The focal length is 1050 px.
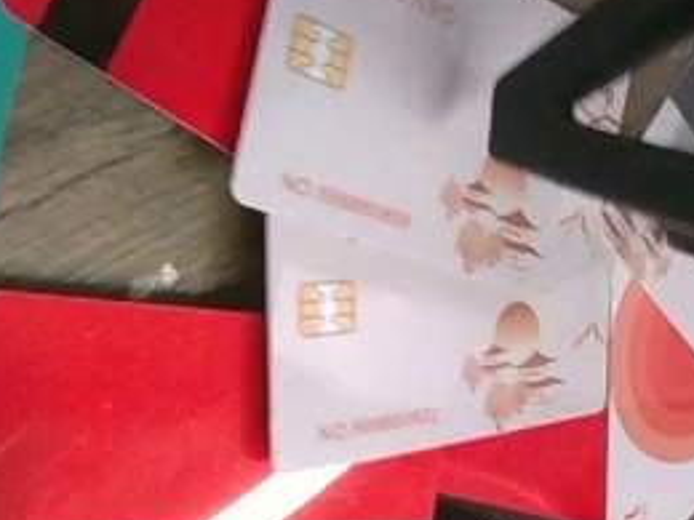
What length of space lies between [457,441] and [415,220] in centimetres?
4.5

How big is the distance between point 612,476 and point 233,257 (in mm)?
103

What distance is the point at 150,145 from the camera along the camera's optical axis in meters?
0.167

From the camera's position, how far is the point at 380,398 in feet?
0.614

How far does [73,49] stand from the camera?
0.156m

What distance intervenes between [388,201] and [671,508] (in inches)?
4.34

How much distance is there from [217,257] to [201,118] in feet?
0.075

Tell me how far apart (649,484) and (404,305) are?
85 millimetres

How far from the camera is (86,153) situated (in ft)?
0.529

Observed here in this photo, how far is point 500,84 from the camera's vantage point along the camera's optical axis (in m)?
0.174

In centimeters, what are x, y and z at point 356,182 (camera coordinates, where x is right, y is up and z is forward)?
(0.2, 1.3, 18.0)

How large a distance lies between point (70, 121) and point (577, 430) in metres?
0.120

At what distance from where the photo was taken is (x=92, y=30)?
0.515 ft

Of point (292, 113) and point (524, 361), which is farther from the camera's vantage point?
point (524, 361)

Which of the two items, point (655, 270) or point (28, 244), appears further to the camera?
point (655, 270)

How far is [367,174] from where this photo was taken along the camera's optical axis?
181 mm

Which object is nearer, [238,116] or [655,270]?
[238,116]

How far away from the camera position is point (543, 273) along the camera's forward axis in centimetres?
20.6

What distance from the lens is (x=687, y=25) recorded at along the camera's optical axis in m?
0.152

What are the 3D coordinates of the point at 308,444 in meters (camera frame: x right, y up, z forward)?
(-0.007, -0.032, 0.179)

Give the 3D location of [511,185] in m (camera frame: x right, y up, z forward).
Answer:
(0.031, 0.014, 0.198)
